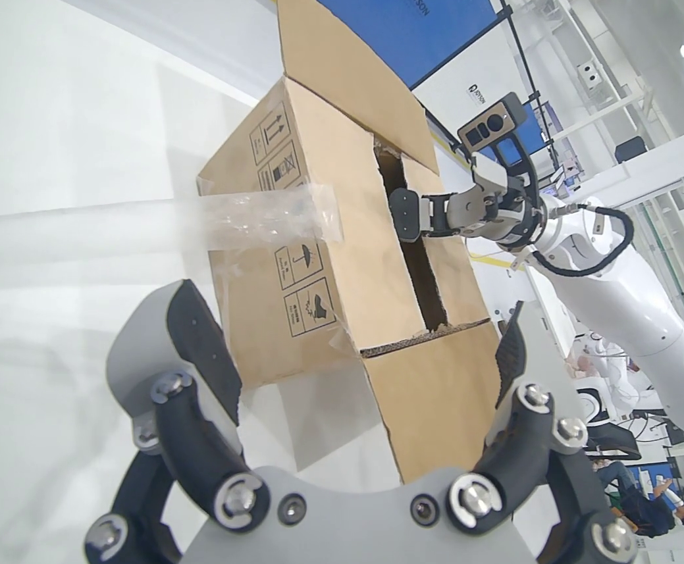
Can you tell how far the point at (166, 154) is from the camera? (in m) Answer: approximately 0.339 m
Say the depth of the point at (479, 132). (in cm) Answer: approximately 33.7 cm
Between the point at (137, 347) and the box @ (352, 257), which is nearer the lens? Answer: the point at (137, 347)
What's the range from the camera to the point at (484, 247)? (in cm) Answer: approximately 360.3 cm
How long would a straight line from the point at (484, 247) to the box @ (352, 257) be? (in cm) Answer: approximately 377.5 cm
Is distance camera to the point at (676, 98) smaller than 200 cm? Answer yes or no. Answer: no
